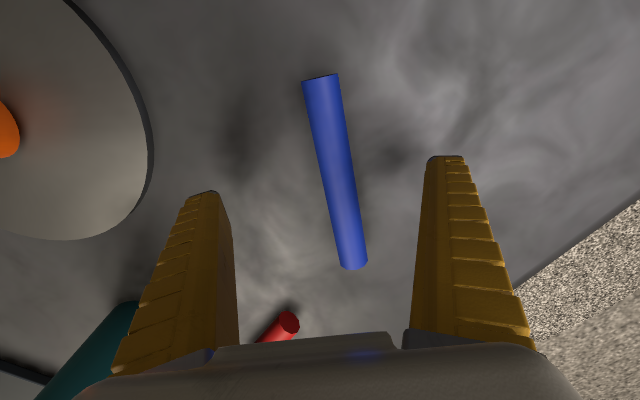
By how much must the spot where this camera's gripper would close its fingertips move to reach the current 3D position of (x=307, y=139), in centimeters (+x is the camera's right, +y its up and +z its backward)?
(-1.0, 3.6, -1.2)

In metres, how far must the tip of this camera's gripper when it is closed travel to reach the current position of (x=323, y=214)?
0.039

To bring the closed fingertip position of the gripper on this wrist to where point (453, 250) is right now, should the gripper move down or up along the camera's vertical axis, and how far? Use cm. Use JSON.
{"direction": "down", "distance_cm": 1.8}

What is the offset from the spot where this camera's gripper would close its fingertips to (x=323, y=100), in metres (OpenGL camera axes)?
(0.000, 0.050, 0.020)

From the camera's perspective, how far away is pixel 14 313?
0.260m

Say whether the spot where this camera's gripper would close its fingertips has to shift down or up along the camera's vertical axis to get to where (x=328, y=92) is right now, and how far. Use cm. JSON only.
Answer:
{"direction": "up", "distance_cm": 5.4}

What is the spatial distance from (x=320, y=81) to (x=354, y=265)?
0.407ft

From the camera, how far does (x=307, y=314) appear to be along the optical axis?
25.1cm

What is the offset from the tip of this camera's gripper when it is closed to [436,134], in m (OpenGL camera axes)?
(0.073, 0.039, -0.009)

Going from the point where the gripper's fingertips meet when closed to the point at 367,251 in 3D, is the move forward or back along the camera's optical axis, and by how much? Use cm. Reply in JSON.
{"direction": "forward", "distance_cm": 5.0}

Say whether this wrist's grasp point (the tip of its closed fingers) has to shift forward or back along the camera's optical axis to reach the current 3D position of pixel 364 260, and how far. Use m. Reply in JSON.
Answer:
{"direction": "forward", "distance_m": 0.032}

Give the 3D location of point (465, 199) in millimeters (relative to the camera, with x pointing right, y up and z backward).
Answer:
(55, 0, -105)

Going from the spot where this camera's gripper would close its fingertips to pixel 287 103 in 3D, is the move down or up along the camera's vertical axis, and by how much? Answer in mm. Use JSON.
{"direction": "up", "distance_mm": 57}

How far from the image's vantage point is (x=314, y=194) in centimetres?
19.8

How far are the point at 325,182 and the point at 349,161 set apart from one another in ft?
0.066

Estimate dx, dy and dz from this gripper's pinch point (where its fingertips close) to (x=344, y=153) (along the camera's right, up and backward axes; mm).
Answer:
(13, 24, 4)

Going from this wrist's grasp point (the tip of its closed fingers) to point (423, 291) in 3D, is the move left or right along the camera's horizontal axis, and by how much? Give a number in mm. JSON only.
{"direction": "right", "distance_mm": 26}

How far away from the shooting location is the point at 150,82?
0.167 metres

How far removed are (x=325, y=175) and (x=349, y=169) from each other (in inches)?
0.60

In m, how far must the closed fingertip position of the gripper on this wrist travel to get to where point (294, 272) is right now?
0.092
